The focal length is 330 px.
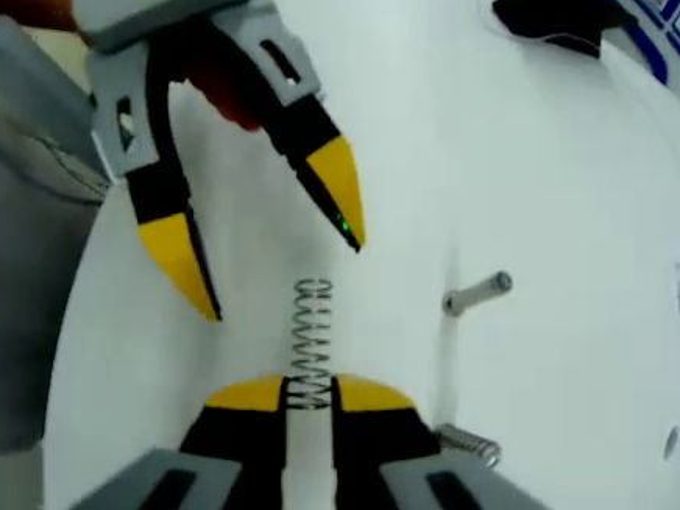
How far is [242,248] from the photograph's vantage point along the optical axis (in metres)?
0.194

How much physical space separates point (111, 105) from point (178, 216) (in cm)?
5.6

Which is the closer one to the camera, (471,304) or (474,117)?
(471,304)

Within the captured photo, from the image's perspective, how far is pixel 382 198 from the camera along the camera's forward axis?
21.5 cm

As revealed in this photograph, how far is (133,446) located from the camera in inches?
5.78

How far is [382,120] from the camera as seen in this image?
237 millimetres

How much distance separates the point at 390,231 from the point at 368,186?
35 mm

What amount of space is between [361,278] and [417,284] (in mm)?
35

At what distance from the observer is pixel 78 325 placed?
0.165 m

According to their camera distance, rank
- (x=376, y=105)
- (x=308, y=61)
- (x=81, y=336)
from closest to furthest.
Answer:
(x=308, y=61), (x=81, y=336), (x=376, y=105)

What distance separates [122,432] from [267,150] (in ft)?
0.705

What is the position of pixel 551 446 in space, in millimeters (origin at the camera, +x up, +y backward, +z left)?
(-142, -172, -155)

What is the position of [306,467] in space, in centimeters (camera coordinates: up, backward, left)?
(-12.2, -15.9, 1.6)

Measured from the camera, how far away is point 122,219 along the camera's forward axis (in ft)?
0.626

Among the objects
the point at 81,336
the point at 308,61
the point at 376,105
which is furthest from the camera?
the point at 376,105

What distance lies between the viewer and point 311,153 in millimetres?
126

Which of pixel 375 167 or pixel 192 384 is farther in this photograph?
pixel 375 167

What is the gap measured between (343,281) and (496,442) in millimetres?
150

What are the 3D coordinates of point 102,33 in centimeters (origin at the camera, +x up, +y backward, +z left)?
(8.3, -7.9, 9.0)

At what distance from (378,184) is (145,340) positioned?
181mm

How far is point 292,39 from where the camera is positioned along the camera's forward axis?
0.394ft

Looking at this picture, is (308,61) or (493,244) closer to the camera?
(308,61)

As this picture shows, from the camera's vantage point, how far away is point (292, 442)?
0.163m
